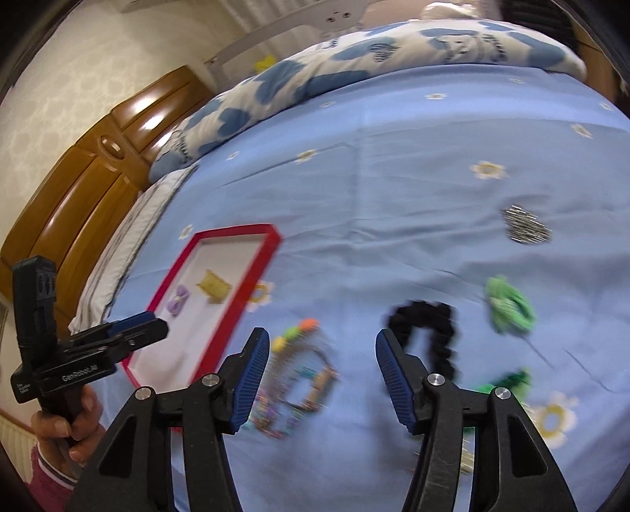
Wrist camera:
the surface at (364, 207) depth (from camera) = 29.2 cm
the surface at (140, 214) camera depth = 64.9 cm
the surface at (367, 426) to the surface at (413, 188) straight line = 26.6 cm
